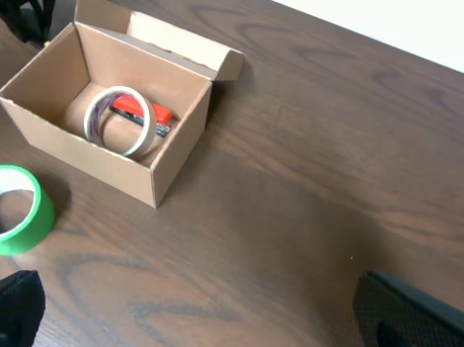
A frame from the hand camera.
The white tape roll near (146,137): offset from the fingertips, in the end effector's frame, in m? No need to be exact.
Measured from the fingertips in the gripper's own frame, the white tape roll near (146,137) lies 0.06 metres left, 0.05 metres down and 0.30 metres forward.
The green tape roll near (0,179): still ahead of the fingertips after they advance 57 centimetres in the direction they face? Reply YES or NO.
NO.
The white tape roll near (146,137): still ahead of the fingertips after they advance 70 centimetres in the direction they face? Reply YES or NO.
NO.
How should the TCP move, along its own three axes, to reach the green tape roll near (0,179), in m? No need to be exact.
Move the gripper 0.22 metres left, 0.09 metres down and 0.26 metres forward.
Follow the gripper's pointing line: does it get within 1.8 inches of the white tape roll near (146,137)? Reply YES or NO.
NO.
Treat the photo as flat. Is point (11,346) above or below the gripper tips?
Point (11,346) appears below the gripper tips in the photo.
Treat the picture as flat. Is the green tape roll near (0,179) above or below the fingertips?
In the picture, the green tape roll near (0,179) is above the fingertips.
